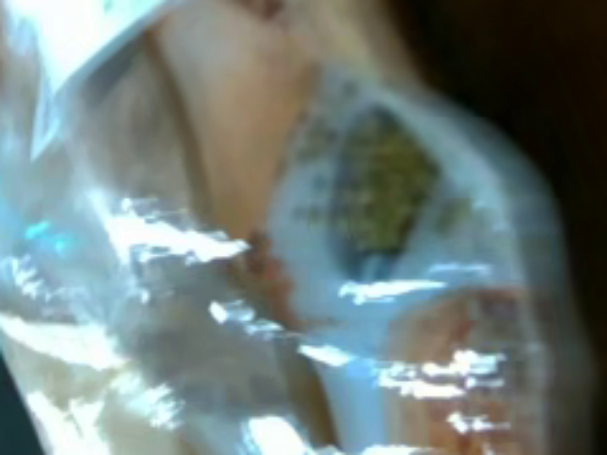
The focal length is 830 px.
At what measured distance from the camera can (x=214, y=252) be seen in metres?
0.09

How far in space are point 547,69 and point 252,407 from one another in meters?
0.05

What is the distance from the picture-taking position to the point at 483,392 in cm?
7.5

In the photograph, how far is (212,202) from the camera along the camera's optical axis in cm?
9.2

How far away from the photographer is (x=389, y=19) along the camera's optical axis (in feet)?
0.25

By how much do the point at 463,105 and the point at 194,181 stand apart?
1.20 inches

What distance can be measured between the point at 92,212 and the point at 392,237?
47 millimetres

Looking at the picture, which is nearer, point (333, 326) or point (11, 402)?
point (333, 326)

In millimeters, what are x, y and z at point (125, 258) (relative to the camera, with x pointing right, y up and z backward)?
(-23, -4, -105)

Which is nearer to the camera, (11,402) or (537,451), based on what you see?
(537,451)

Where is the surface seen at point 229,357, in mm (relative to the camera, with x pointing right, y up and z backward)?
(-9, -15, -99)

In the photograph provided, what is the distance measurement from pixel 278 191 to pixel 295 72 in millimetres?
13

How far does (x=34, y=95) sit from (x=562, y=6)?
0.07 metres

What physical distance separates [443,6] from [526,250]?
0.088 feet

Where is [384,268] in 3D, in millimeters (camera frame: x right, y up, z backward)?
(7, -4, -78)

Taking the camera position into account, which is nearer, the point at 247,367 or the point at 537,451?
the point at 537,451

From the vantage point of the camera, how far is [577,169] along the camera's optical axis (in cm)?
7.7

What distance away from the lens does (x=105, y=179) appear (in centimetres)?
10.2

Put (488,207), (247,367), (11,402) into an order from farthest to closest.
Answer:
(11,402), (247,367), (488,207)

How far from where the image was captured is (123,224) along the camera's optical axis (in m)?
0.10

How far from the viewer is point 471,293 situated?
0.07 meters

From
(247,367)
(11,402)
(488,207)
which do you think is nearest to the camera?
(488,207)

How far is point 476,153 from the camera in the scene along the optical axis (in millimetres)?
71
